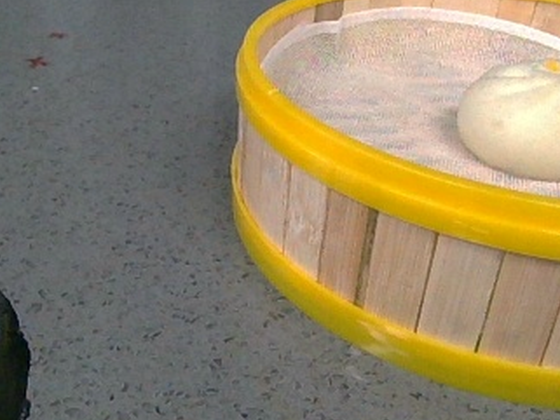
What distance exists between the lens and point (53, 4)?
1.662ft

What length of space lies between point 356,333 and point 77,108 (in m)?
0.21

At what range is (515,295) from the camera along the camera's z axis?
0.19 meters

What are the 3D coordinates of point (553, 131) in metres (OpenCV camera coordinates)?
(0.099, -0.029, 0.256)

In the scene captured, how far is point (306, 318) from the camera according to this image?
23.6 cm

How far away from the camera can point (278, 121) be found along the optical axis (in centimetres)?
21.7

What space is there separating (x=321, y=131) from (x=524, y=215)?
62mm

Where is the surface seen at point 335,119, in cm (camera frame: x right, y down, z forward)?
(2.3, -3.9, 29.7)

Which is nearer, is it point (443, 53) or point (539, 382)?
point (539, 382)

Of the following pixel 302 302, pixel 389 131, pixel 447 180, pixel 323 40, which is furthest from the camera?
pixel 323 40

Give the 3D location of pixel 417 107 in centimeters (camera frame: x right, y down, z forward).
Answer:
(6.2, -4.7, 31.7)

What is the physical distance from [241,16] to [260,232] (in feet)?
0.99

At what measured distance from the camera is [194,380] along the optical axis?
0.686ft

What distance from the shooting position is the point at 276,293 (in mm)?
245

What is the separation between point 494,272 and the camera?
189 mm

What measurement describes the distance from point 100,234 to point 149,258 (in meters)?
0.03

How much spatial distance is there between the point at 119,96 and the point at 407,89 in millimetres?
154

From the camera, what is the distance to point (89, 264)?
9.91 inches

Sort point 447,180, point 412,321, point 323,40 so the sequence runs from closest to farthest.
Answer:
point 447,180
point 412,321
point 323,40

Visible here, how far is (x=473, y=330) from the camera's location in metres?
0.20

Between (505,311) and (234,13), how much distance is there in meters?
0.38

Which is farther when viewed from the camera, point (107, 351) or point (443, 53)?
point (443, 53)

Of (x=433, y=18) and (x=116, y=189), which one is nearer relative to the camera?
(x=116, y=189)
